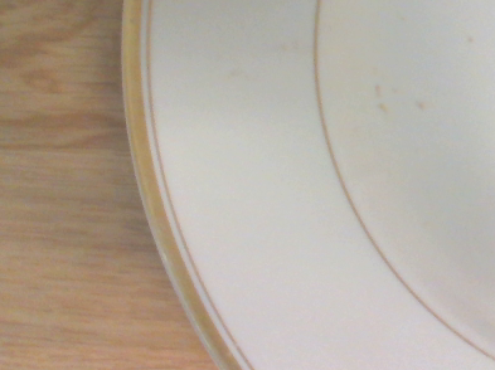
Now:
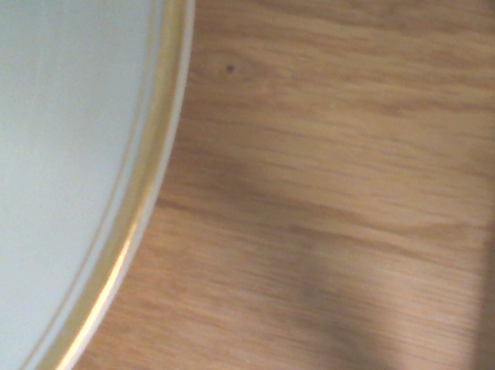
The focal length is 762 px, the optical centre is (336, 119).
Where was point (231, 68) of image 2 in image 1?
out of view
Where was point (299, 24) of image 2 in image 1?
out of view
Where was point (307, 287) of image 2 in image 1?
out of view
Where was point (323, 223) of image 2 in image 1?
out of view
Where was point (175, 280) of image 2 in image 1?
out of view
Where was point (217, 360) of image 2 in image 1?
out of view
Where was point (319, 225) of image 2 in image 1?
out of view
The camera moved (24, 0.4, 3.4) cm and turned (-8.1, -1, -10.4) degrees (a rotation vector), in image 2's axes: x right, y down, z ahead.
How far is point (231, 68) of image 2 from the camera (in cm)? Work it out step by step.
In image 1: out of view, so can't triangulate
Depth ≈ 15.4 cm
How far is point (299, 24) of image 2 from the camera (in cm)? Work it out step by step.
In image 1: out of view, so can't triangulate
Depth ≈ 15.3 cm
